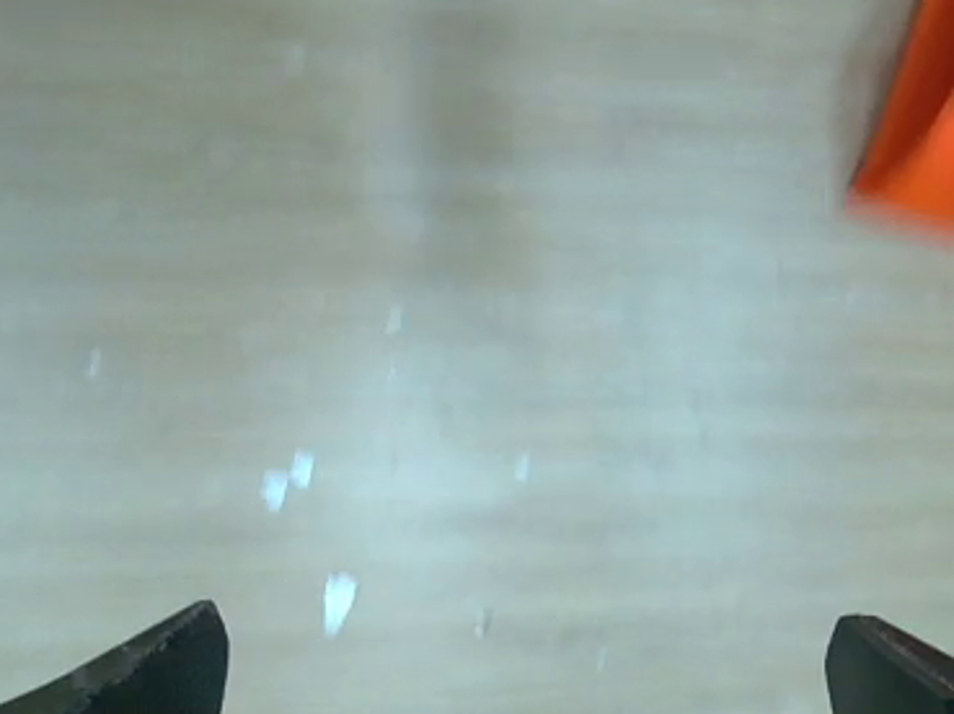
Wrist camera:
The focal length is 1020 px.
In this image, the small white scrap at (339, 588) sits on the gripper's left.
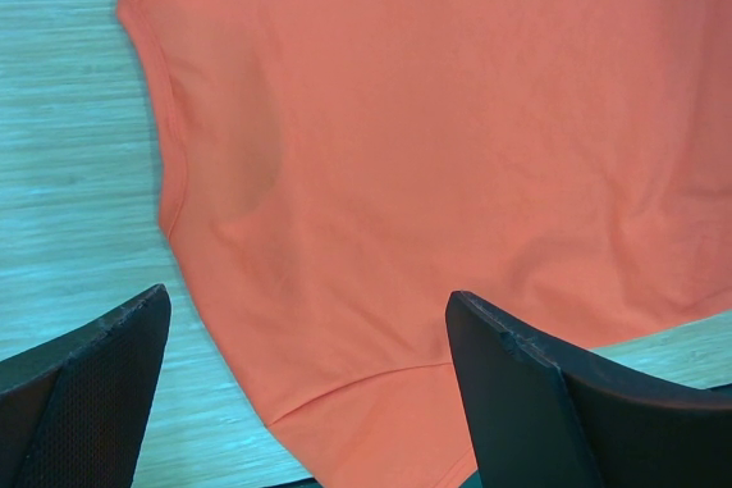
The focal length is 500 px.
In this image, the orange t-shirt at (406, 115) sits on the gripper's right.
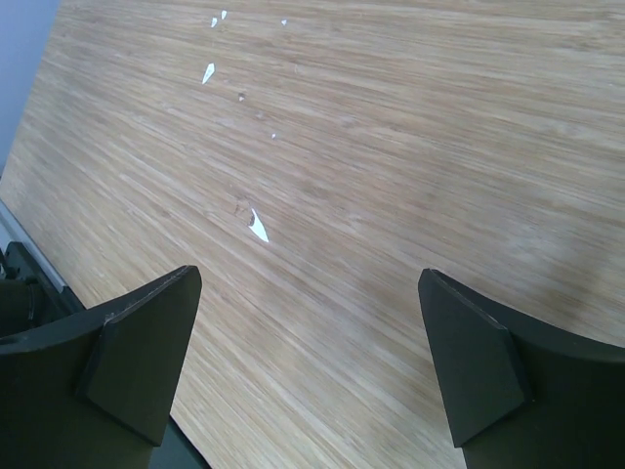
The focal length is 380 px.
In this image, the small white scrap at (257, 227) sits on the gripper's left.
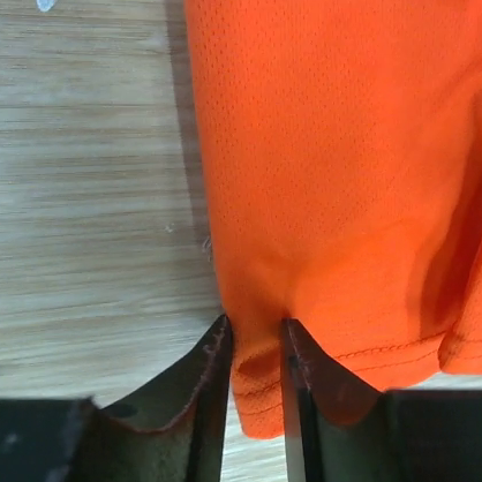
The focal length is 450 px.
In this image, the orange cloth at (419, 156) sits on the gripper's right.
